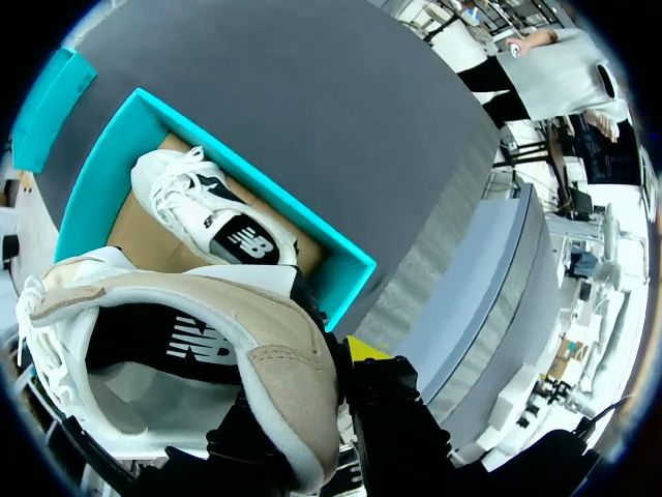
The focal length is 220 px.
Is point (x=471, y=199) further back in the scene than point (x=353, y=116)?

yes

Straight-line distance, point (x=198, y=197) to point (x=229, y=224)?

2.7 inches

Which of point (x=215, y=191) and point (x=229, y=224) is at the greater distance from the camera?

point (x=229, y=224)

